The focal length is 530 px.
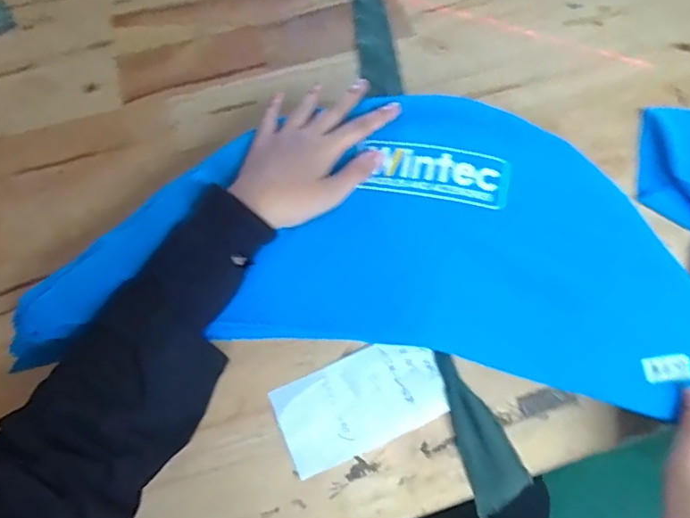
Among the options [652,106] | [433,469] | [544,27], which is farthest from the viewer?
[544,27]

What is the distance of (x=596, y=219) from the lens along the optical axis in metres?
0.42

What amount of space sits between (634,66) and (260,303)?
1.623 feet

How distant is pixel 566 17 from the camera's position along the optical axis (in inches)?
24.77

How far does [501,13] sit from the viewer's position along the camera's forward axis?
643 millimetres

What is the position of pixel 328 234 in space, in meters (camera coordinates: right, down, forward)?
(-0.013, -0.020, 0.437)

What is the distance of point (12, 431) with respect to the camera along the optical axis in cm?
36.6

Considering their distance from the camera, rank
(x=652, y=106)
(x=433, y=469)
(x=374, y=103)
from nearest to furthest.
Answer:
1. (x=433, y=469)
2. (x=374, y=103)
3. (x=652, y=106)

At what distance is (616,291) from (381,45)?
1.275 ft

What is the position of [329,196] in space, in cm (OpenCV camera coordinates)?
(-1.2, -5.2, 44.0)

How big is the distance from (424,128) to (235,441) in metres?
0.31

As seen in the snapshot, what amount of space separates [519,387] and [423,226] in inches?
6.25

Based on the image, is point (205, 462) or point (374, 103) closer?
point (205, 462)

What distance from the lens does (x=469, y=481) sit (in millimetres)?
418

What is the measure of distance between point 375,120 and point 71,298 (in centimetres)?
28.9

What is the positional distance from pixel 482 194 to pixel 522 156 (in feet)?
0.15

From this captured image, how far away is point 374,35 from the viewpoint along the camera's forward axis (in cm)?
63.0

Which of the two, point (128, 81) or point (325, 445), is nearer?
point (325, 445)

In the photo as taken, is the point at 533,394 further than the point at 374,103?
No

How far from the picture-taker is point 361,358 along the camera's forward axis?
0.46m

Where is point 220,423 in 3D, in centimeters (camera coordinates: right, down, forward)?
(-10.3, 13.7, 44.6)

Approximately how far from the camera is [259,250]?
423 millimetres

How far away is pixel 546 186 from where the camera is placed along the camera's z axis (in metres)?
0.43
